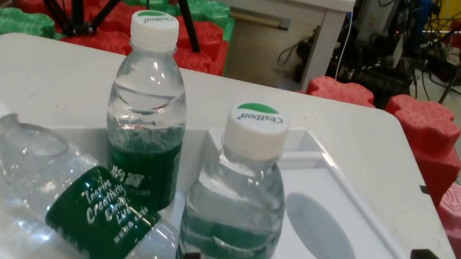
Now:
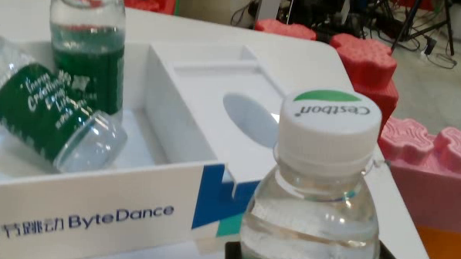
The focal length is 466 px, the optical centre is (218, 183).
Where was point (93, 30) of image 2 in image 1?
[153, 129]
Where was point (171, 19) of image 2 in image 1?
[225, 82]
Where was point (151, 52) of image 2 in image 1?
[208, 138]
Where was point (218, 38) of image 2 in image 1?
[273, 104]
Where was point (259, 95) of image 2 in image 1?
[325, 198]
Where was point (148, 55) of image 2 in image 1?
[205, 140]
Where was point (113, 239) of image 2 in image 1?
out of view
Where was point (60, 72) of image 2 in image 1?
[114, 167]
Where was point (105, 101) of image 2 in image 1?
[158, 196]
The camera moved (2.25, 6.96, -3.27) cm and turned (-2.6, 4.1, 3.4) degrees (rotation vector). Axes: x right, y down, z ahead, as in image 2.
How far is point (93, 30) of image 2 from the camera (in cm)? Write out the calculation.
Same point in image 1: (153, 129)
Lens distortion: small
Without the rotation = (153, 129) rotated by (2.6, -4.1, -3.4) degrees = (114, 112)
Disparity in y = 112 − 30 = 82 px
Pixels from centre = 112 − 183 = -71 px
Depth = (focal length × move down − pixels from centre × move ahead) ÷ disparity = (466 × 6.96 − (-71) × (-3.27)) ÷ 82 = (3243.36 − 232.17) ÷ 82 = 3011.19 ÷ 82 = 36.7 cm
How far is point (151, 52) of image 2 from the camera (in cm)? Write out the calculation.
Same point in image 1: (208, 138)
Lens distortion: small
Without the rotation = (208, 138) rotated by (2.6, -4.1, -3.4) degrees = (171, 118)
Disparity in y = 118 − 52 = 66 px
Pixels from centre = 118 − 183 = -65 px
Depth = (focal length × move down − pixels from centre × move ahead) ÷ disparity = (466 × 6.96 − (-65) × (-3.27)) ÷ 66 = (3243.36 − 212.55) ÷ 66 = 3030.81 ÷ 66 = 45.9 cm
